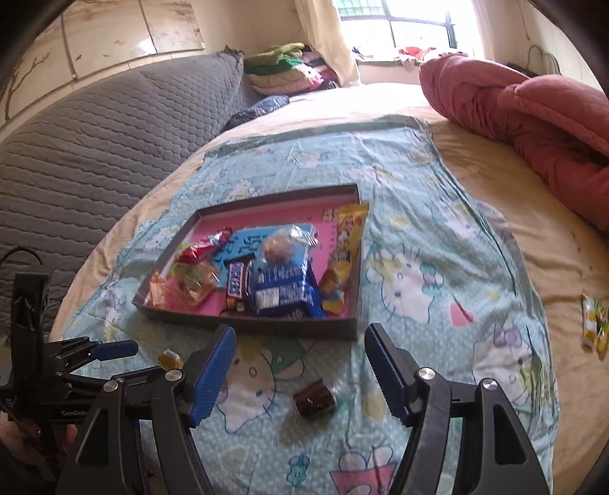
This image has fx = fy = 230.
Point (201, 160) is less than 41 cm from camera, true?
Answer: no
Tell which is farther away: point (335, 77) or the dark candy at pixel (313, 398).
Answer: Point (335, 77) is further.
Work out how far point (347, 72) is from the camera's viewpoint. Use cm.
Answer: Somewhere near 167.0 cm.
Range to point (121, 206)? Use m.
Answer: I'd say 0.607 m.
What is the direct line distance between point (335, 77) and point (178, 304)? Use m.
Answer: Around 2.371 m, point to point.
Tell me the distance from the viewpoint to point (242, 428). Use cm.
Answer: I'd say 16.1 cm.
